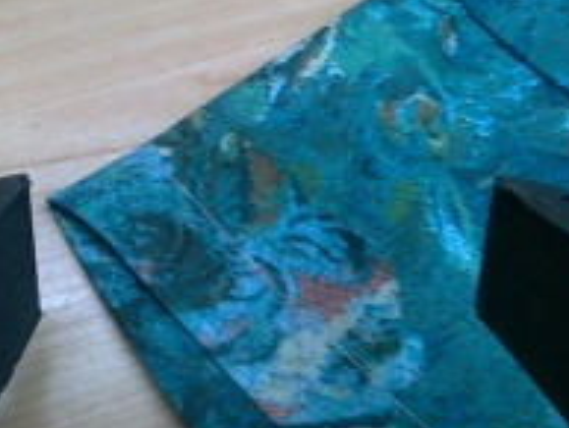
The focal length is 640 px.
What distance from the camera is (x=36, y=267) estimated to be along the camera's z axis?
4.51 inches

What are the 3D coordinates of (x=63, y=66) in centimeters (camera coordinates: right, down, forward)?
(-5.0, -3.3, 13.9)

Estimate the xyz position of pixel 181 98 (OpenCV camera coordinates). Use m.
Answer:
(-0.023, -0.026, 0.142)

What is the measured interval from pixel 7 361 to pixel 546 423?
3.56 inches

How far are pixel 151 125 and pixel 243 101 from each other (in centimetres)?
2.1

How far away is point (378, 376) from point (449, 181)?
0.159ft

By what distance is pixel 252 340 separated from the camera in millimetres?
116

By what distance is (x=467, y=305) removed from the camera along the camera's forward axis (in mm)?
131

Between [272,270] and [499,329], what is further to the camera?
[272,270]

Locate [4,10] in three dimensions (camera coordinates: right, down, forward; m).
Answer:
(-0.067, -0.048, 0.143)

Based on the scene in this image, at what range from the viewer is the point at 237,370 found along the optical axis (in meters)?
0.112

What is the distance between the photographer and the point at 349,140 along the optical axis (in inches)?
5.65

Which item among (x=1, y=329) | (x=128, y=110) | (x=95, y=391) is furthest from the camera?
(x=128, y=110)

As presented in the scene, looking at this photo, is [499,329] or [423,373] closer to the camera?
[499,329]

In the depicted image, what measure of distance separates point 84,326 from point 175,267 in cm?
2.0

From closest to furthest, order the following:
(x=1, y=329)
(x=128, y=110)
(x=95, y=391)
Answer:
(x=1, y=329), (x=95, y=391), (x=128, y=110)

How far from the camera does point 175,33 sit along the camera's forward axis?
15.1 centimetres

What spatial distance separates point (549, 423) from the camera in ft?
0.389

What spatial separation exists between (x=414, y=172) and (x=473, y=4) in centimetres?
5.9

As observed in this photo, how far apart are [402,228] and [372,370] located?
31 mm

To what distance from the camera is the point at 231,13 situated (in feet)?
0.521

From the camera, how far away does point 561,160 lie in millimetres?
153

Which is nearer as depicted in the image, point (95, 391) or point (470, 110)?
point (95, 391)
